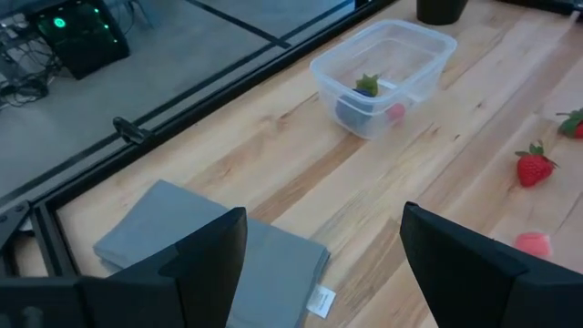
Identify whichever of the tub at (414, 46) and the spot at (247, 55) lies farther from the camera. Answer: spot at (247, 55)
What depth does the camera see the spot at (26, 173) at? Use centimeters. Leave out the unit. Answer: 171.1
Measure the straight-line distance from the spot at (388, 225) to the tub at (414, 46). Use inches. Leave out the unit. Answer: 10.5
